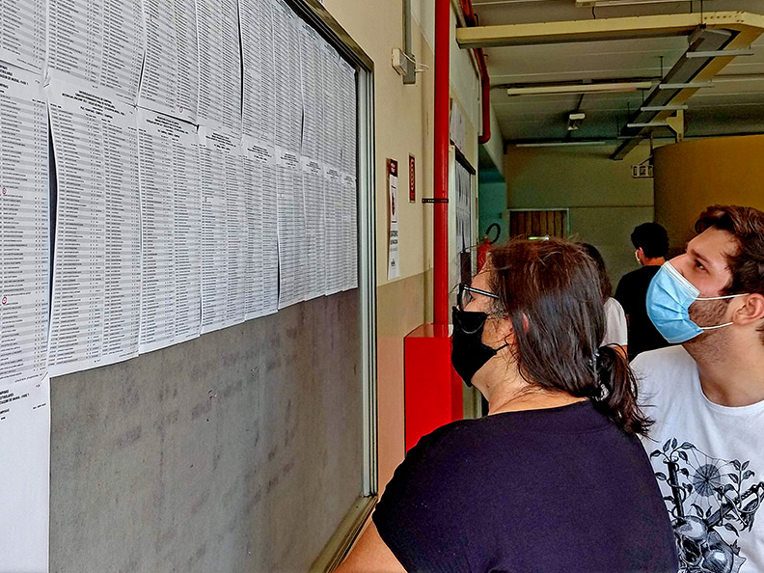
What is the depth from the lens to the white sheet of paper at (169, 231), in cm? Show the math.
Edges: (167, 113), (170, 345)
Real span parallel to the image plane ≈ 29.2 cm
Span in the image = √((170 - 167)² + (345 - 113)²) = 232 px
Focal length ≈ 720 px
Distance = focal length × real span / span in the image = 720 × 29.2 / 232 = 90.6 cm
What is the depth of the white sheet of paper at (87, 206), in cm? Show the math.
Edges: (82, 81), (80, 371)
Real span parallel to the image plane ≈ 30.1 cm
Span in the image = √((82 - 80)² + (371 - 81)²) = 290 px
Distance = focal length × real span / span in the image = 720 × 30.1 / 290 = 74.7 cm
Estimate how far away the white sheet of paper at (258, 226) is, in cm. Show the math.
Edges: (259, 139), (262, 315)
Real span parallel to the image plane ≈ 30.2 cm
Span in the image = √((262 - 259)² + (315 - 139)²) = 176 px
Distance = focal length × real span / span in the image = 720 × 30.2 / 176 = 123.5 cm
